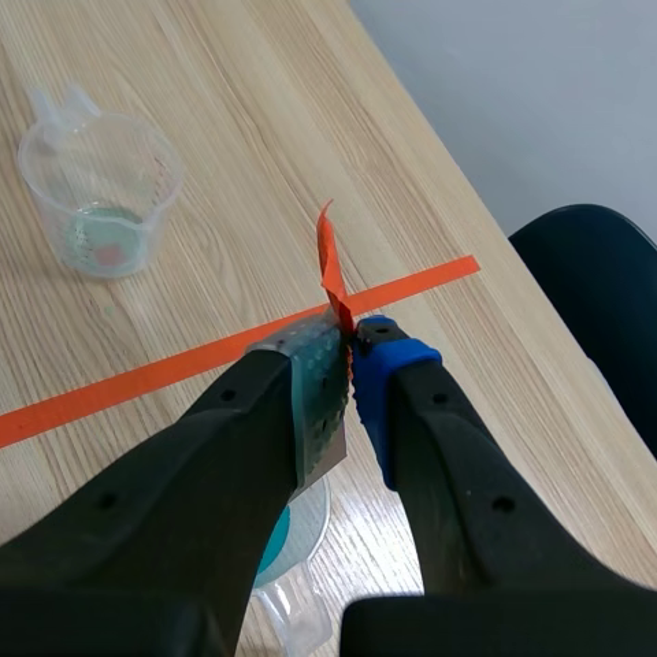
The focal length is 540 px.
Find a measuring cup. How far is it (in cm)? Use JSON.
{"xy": [103, 174], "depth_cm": 42.5}
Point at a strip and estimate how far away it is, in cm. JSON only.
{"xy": [36, 418], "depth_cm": 33.4}
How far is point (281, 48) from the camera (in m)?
0.583
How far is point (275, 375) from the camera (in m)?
0.096
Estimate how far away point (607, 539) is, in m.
0.477
